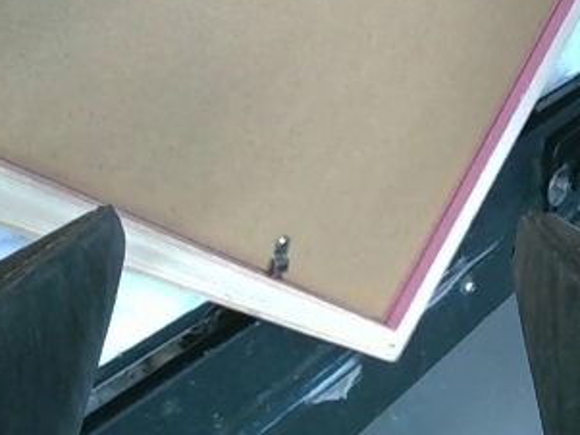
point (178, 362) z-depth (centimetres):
31.3
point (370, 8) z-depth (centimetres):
28.6
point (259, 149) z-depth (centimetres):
27.5
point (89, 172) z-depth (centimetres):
22.8
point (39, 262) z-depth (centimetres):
11.6
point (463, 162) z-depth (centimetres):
37.8
